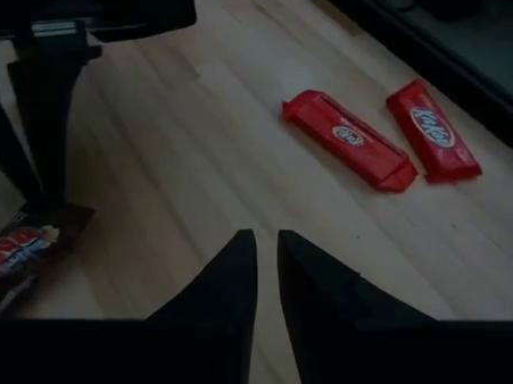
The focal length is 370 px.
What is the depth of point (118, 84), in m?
0.244
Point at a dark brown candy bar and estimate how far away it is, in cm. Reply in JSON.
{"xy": [32, 242], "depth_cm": 16.0}
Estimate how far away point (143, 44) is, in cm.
26.9
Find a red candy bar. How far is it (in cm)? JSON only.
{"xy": [348, 138], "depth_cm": 22.8}
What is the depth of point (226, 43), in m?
0.281
